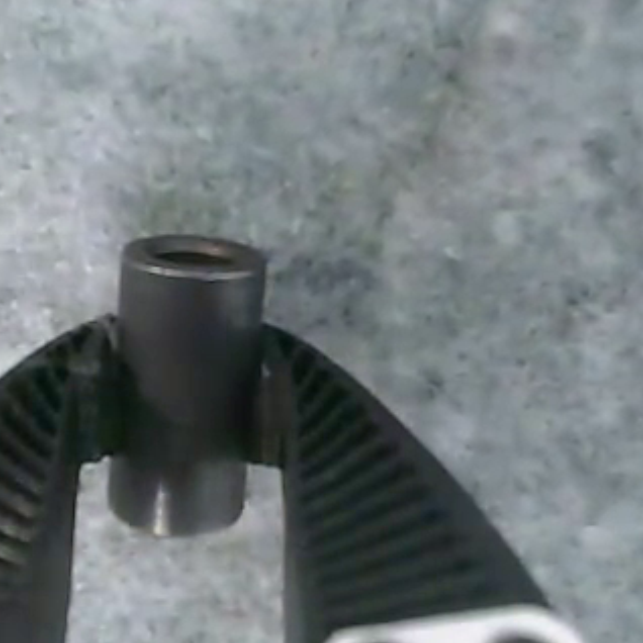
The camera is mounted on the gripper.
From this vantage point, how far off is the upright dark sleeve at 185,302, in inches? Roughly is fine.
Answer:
4 in.
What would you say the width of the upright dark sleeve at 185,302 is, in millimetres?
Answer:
16 mm.
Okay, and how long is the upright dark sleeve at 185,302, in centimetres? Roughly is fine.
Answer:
4 cm.
